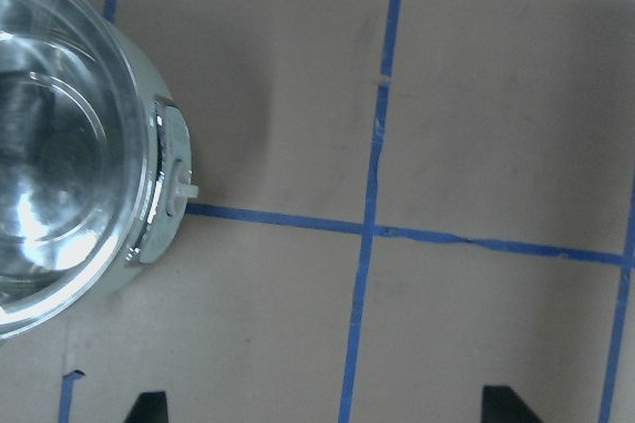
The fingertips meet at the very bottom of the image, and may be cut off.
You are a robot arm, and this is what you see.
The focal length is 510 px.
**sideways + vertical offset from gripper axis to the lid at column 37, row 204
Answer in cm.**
You'd move 20.4 cm to the left and 4.3 cm up.

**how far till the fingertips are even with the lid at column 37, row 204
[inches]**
9.6 in along the approach axis.

